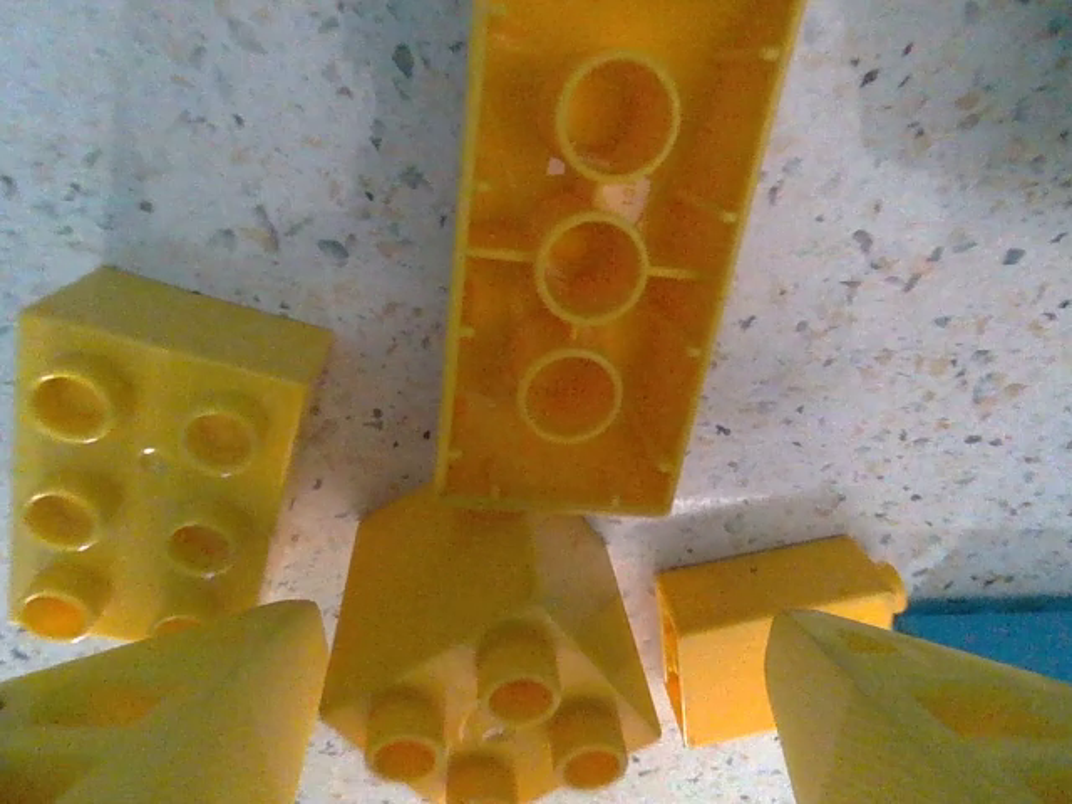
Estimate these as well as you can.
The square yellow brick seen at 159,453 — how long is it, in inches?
2.0 inches

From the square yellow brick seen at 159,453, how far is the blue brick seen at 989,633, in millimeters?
147 millimeters

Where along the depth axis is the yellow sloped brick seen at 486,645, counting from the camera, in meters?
0.075 meters

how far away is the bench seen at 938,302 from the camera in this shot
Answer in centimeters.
10.3 centimeters

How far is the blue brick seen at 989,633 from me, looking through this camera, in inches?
4.9 inches

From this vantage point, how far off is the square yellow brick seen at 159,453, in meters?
0.080 meters

